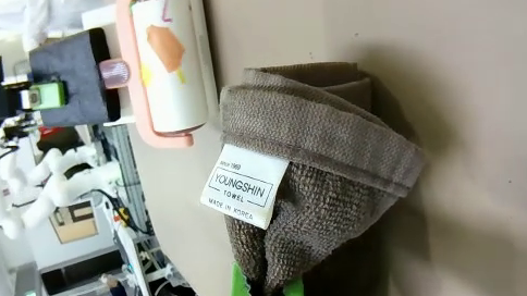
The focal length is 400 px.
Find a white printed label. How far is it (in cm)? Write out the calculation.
Location: (246, 185)
Edge pixels: (233, 217), (253, 152)
Span in the image = √((253 − 233)² + (217 − 152)²) = 68 px
Actual span ≈ 2.1 cm
Depth = focal length × actual span / span in the image = 400 × 2.1 / 68 = 12.4 cm
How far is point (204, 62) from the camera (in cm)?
31.2
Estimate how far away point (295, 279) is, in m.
0.123
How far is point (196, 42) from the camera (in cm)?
30.4
